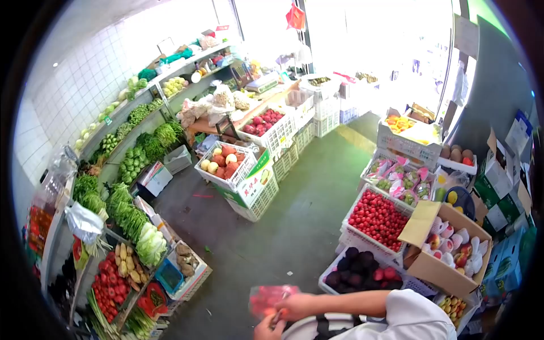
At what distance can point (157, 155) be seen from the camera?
2069 millimetres

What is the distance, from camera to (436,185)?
33.69 inches

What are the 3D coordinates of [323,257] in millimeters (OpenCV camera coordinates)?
(422, 809, 1448)

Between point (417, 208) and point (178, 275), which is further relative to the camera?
point (178, 275)

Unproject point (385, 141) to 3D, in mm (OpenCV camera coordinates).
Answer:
(800, -222, 1112)

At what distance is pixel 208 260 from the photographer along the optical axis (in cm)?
165.5

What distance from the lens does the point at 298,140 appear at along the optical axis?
7.124 ft

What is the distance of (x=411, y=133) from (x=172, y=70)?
9.764ft

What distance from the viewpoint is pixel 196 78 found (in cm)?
219.6

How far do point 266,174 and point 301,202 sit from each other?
52.9cm

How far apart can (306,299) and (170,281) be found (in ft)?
4.66

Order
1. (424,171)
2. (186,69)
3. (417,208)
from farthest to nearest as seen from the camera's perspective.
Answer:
(186,69)
(424,171)
(417,208)

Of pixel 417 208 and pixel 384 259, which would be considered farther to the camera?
pixel 384 259

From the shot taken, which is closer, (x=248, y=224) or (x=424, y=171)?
(x=424, y=171)

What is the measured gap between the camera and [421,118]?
133.7cm

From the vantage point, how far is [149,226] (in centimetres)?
105.2

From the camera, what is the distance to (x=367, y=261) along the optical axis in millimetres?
829

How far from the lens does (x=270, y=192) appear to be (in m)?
1.77

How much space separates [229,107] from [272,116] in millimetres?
465

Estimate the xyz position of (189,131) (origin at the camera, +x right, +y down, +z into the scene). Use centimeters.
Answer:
(-112.1, -49.8, 196.6)

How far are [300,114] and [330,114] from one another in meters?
0.62

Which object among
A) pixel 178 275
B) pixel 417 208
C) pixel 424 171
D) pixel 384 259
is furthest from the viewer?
pixel 178 275

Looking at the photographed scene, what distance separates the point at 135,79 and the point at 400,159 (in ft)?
10.68
